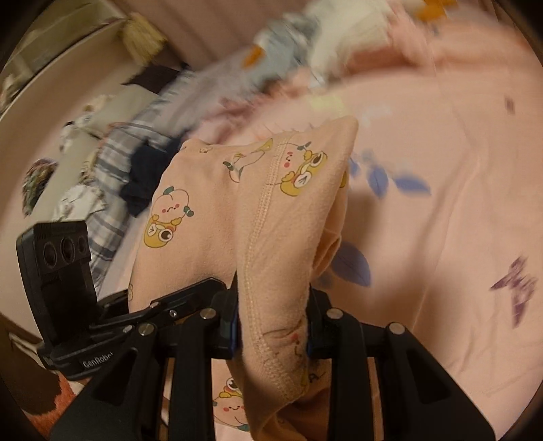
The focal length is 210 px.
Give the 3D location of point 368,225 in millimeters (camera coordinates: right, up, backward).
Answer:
(87, -4, -174)

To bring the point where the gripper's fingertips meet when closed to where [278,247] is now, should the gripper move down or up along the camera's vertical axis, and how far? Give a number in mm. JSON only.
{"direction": "up", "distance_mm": 26}

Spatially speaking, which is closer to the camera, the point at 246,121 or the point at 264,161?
the point at 264,161

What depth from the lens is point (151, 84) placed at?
3.021 ft

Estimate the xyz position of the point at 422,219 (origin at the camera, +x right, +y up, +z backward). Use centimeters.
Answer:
(12.8, 0.1, -14.4)

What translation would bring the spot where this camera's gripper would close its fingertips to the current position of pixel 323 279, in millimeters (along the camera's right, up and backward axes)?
(44, -14, -43)

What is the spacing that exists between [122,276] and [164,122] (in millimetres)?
624

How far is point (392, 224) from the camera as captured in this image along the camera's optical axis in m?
0.161

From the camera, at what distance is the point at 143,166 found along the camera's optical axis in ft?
1.558

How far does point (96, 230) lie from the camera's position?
21.08 inches

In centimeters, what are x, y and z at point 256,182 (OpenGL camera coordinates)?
(-0.8, 2.0, -10.8)

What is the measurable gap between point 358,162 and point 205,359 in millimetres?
234

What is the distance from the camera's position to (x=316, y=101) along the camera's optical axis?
1.084 ft

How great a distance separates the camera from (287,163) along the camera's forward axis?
0.343 feet

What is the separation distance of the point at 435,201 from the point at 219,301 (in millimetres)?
185

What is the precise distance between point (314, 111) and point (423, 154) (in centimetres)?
21.3

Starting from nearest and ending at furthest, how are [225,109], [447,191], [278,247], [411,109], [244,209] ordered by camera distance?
1. [278,247]
2. [244,209]
3. [447,191]
4. [411,109]
5. [225,109]

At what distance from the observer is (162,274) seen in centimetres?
11.7

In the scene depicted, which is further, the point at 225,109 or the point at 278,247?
the point at 225,109

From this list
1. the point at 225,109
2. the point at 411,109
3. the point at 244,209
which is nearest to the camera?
the point at 244,209

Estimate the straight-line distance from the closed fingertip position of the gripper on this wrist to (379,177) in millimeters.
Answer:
153

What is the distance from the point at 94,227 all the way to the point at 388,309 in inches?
32.13

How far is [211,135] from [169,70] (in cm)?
108.9

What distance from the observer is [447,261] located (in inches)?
4.49

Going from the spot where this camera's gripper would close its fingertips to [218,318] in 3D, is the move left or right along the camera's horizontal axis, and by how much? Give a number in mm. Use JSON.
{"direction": "left", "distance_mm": 22}

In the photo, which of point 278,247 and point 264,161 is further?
point 264,161

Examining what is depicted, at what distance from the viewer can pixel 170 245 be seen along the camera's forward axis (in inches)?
4.83
